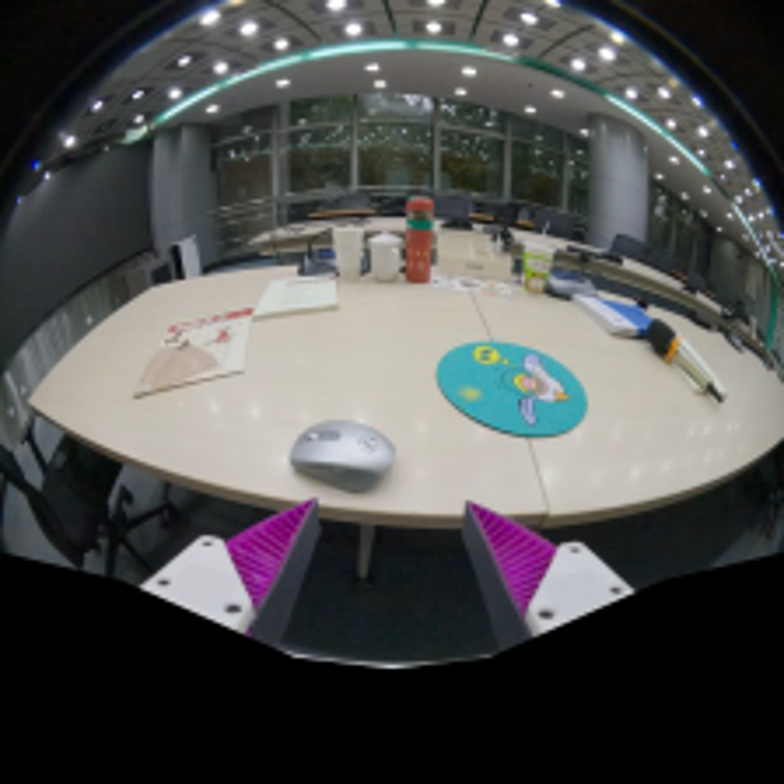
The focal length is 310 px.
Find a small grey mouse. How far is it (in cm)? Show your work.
Position in the image: (348, 456)
Opposite edges: (331, 481), (354, 426)
Span in pixels = sqrt((354 - 331)**2 + (481 - 426)**2) = 60 px
True span ~ 5.4 cm
Distance = focal length * true span / span in pixels = 310 * 5.4 / 60 = 27.9 cm
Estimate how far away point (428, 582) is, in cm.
85.6
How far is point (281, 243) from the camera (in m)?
1.783
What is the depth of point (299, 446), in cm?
27.5
